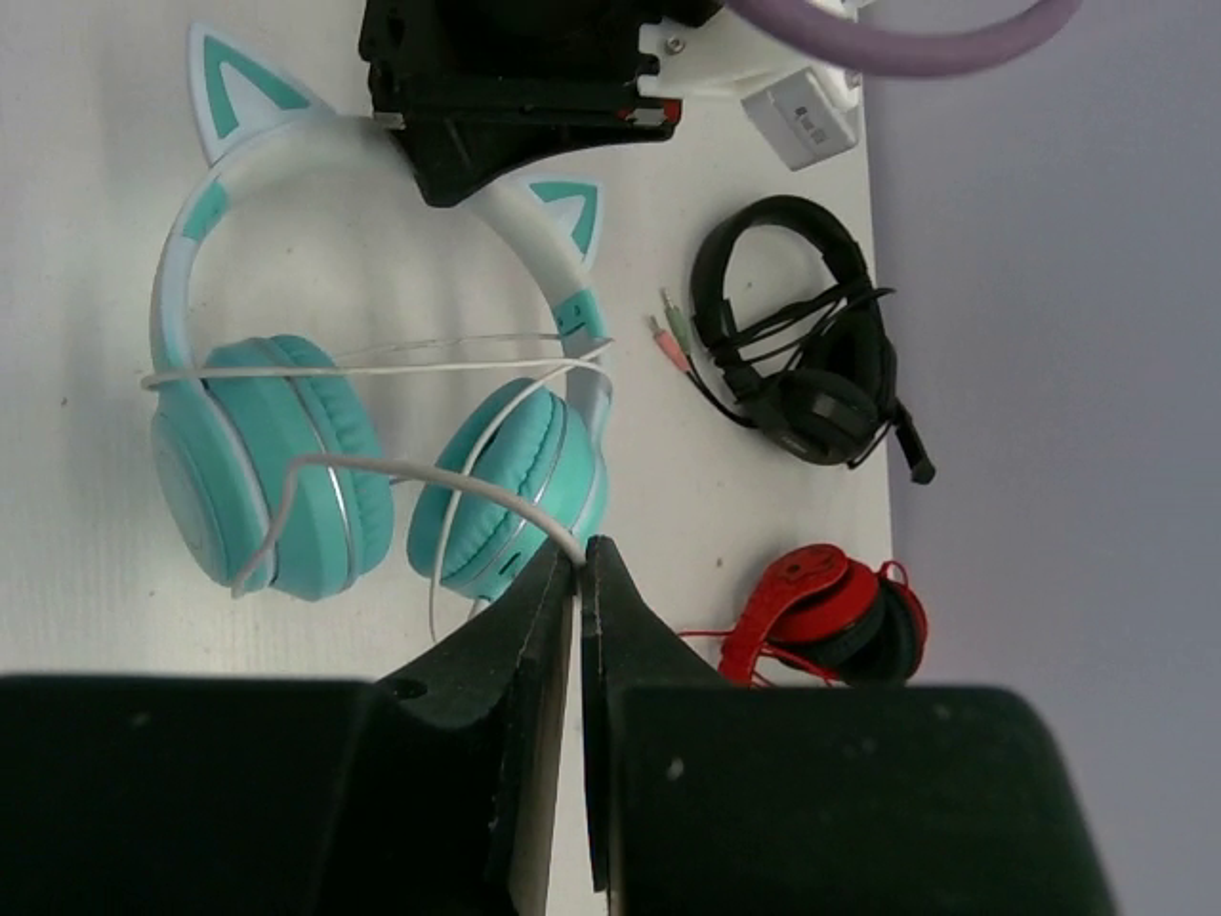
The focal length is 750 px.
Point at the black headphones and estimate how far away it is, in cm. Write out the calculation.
Position in the image: (828, 409)
Endpoints: (764, 201), (824, 465)
Size in the image = √((824 − 764)² + (465 − 201)²) = 271 px
Physical size ≈ 19.2 cm
Depth = focal length × physical size / size in the image = 750 × 19.2 / 271 = 53.1 cm
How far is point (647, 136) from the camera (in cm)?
25.2
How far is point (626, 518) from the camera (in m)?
0.482
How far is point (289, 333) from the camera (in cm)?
35.9
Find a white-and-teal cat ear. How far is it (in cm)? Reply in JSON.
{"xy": [569, 199], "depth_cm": 33.9}
